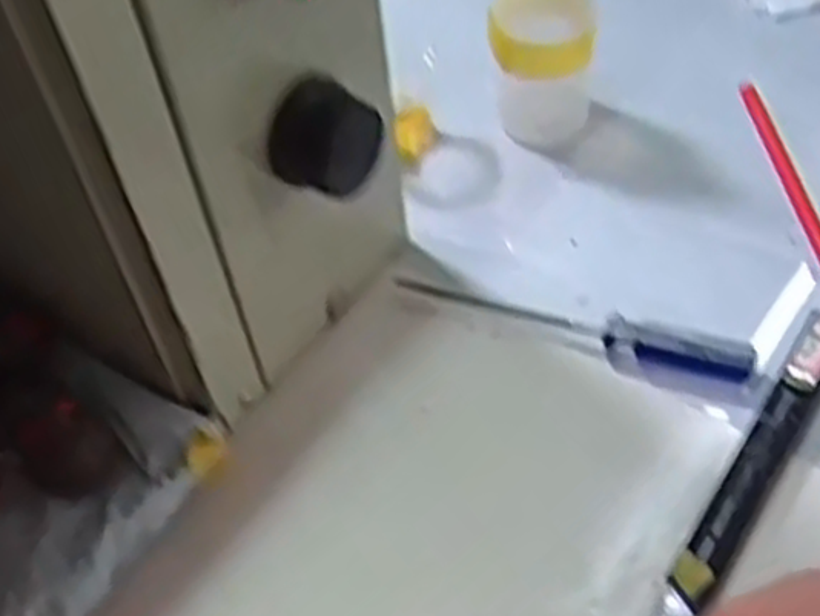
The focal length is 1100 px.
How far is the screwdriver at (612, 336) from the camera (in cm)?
37.2
